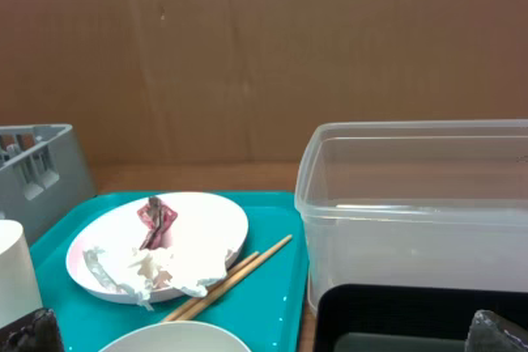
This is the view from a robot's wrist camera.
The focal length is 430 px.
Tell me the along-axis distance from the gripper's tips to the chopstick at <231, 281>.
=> 9.7 inches.
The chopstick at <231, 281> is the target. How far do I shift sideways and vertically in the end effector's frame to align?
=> Left: 1.1 inches and down: 7.1 inches.
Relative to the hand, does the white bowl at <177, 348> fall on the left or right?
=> Left.
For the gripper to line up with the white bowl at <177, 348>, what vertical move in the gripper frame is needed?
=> Down: 6.1 inches.
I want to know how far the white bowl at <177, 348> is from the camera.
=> 11.4 inches.
